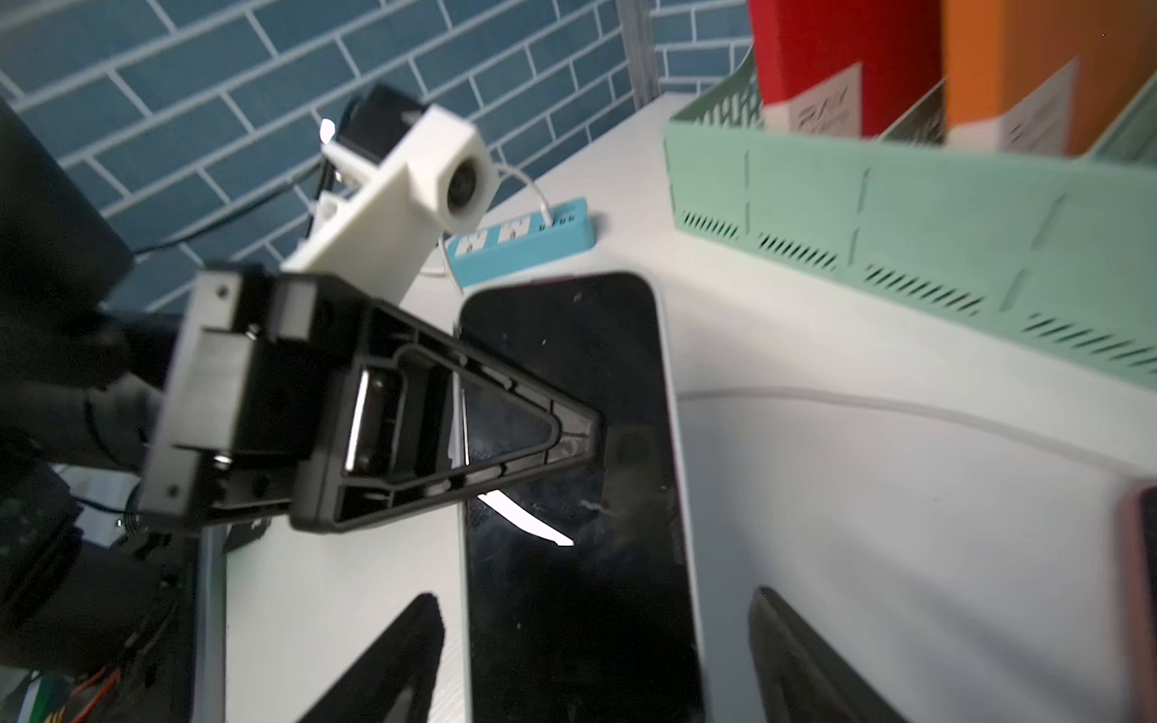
How long is it, the blue power strip? In centimetres, please. Number only. Answer: 15.3
The blue power strip: how wide? In centimetres, please. Number only. Answer: 5.4
